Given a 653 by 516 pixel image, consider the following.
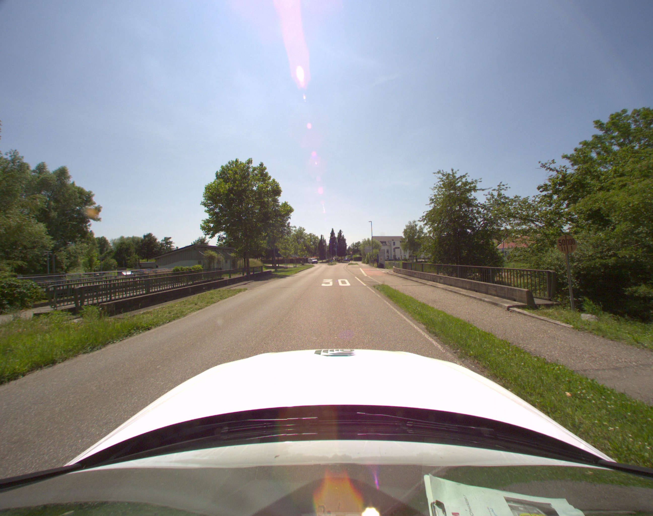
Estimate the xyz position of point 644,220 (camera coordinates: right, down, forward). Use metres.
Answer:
(8.08, -0.92, 6.30)

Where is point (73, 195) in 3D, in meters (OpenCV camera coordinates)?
(-33.68, -7.87, 31.89)

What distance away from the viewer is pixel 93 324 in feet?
18.8

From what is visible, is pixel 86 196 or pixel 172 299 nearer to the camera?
pixel 172 299

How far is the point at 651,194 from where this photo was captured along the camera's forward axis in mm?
5957

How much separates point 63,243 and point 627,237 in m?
49.5

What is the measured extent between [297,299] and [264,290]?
417 cm

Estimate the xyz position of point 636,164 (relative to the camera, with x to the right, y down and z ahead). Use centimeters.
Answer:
(779, -231, 623)

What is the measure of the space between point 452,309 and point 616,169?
253 inches

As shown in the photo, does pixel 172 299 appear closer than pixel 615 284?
No

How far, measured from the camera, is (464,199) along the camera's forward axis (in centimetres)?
1824

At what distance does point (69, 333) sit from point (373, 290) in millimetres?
9431

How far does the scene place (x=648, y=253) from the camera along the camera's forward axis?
5.72 m

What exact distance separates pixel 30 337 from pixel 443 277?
13.8 meters

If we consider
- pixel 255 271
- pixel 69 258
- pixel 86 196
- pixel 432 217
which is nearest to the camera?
pixel 432 217

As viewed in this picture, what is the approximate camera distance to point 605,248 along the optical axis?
22.7 ft

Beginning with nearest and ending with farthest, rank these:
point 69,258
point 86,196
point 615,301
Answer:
point 615,301
point 69,258
point 86,196

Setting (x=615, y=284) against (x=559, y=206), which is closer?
(x=615, y=284)

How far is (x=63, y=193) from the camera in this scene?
32086 mm

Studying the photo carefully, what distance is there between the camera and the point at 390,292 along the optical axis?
9572 millimetres

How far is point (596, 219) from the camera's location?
879 cm

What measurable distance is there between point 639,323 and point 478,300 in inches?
134

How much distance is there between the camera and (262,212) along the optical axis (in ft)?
93.7
